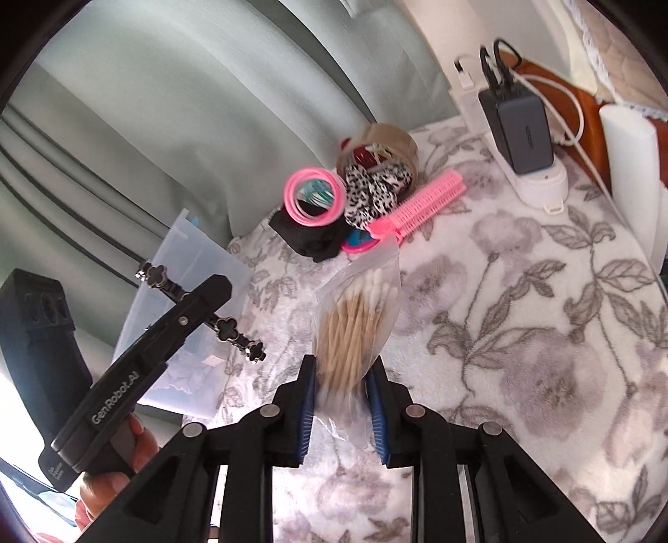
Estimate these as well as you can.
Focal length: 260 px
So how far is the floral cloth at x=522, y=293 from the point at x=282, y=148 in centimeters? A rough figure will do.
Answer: 39cm.
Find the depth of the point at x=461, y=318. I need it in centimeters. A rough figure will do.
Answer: 17cm.
